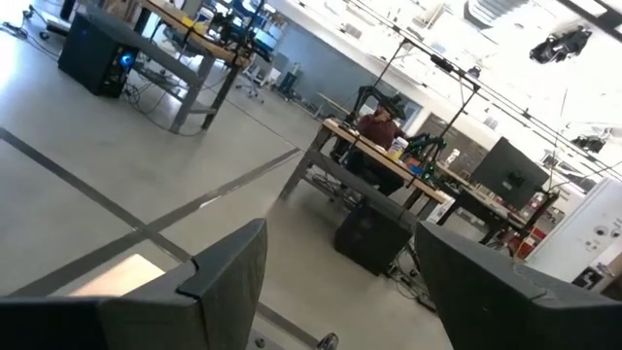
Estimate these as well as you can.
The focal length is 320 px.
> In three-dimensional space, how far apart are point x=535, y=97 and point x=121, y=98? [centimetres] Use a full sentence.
Going straight from point x=535, y=97 to point x=121, y=98 covers 501.1 centimetres.
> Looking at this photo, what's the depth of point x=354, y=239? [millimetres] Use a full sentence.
The estimated depth of point x=354, y=239 from the camera is 2660 millimetres.
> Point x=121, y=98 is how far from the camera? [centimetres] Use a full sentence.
The camera is separated from point x=121, y=98 by 295.3 centimetres.
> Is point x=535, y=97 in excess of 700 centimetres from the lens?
No
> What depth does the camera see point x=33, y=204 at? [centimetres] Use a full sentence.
The z-distance from the camera to point x=33, y=204 is 143.7 centimetres.
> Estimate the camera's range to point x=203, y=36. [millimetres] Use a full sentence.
The camera is separated from point x=203, y=36 by 2726 millimetres.
